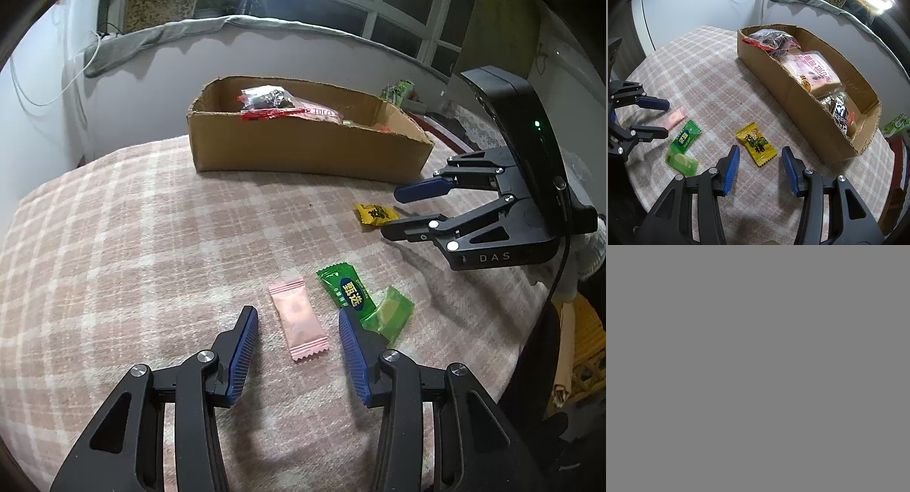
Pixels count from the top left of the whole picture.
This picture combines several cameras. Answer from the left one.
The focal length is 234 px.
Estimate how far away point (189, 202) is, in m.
0.181
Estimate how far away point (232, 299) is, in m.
0.136
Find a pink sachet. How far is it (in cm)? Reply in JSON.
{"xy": [300, 319], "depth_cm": 12.8}
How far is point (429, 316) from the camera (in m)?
0.147
